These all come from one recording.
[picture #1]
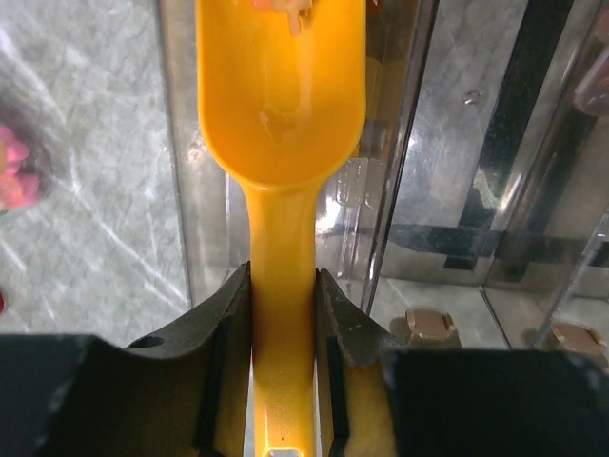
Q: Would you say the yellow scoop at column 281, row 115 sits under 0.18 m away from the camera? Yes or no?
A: yes
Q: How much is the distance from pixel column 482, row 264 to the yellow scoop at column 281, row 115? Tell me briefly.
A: Close to 0.153 m.
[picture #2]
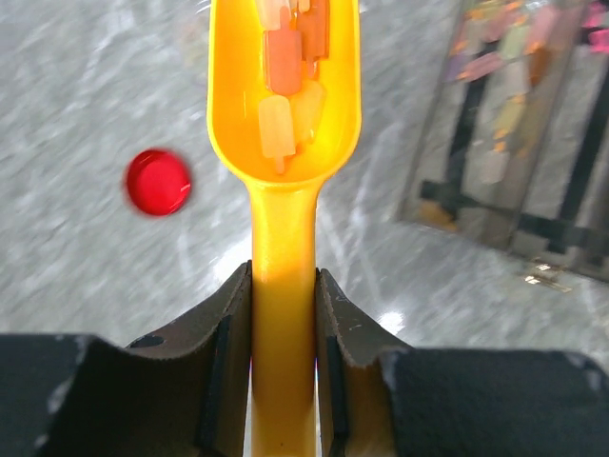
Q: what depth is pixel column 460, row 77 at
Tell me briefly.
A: Depth: 0.320 m.
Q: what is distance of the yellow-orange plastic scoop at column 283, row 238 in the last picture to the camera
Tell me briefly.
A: Maybe 0.129 m.
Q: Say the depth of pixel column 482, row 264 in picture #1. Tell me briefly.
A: Its depth is about 0.219 m.
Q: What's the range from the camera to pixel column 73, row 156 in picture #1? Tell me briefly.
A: That's 0.205 m.
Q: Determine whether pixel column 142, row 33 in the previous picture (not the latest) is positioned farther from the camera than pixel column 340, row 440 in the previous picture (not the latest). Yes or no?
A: yes
